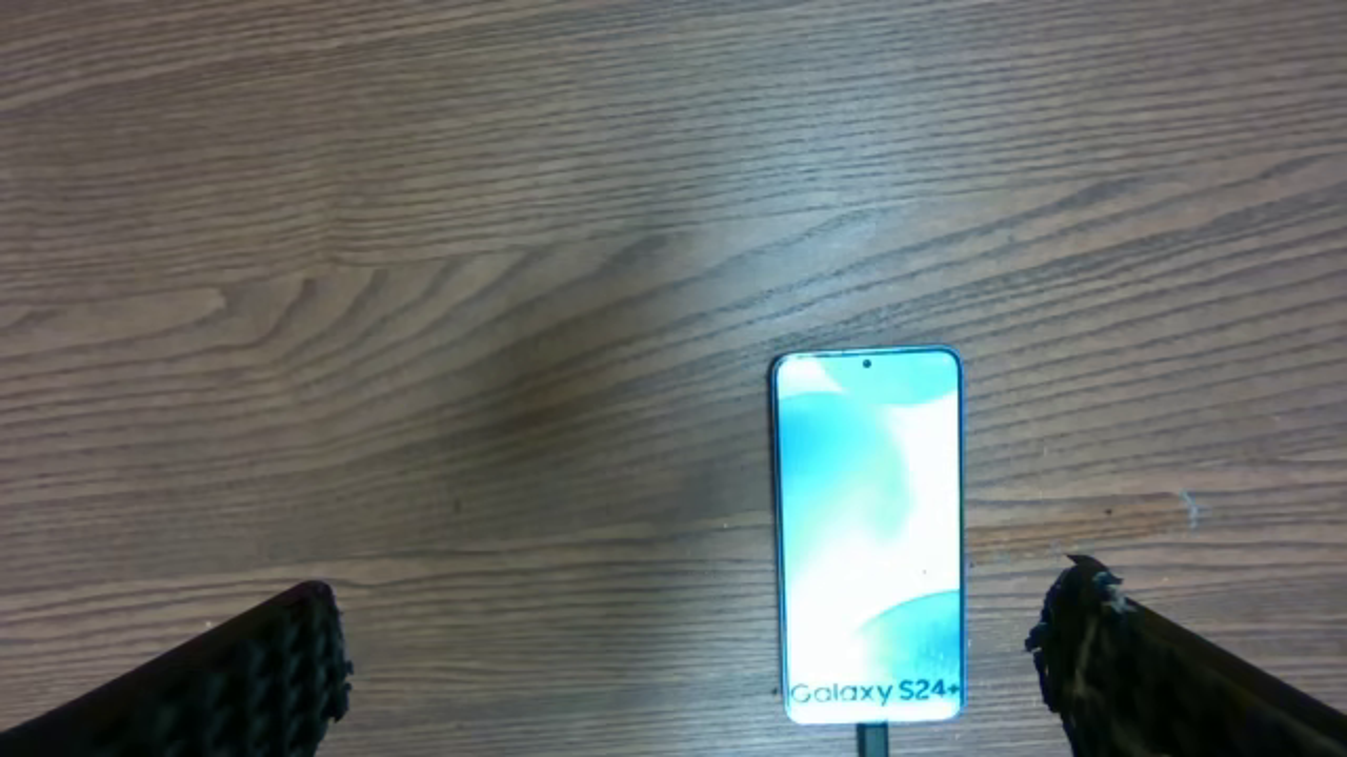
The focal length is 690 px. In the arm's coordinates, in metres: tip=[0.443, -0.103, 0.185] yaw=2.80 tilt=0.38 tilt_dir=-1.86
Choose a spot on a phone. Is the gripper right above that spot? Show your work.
Phone: pixel (868, 402)
Going straight down, the gripper lands at: (681, 424)
Error right in the picture ≈ 0.074 m
Error up in the picture ≈ 0.012 m
Picture right, in the arm's axes = (cos(yaw), sin(yaw)) = (cos(2.80), sin(2.80)) = (-0.942, 0.335)
Picture up, in the arm's axes = (-sin(yaw), cos(yaw)) = (-0.335, -0.942)
Move = error right × picture right + error up × picture up = 0.074 × (-0.942, 0.335) + 0.012 × (-0.335, -0.942) = (-0.074, 0.013) m
Target = tip + move = (0.443, -0.103) + (-0.074, 0.013) = (0.369, -0.090) m
Length of the move = √((-0.074)² + 0.013²) = 0.075 m
Lined up (within 0.02 m)? 0.075 ≥ 0.02, so no
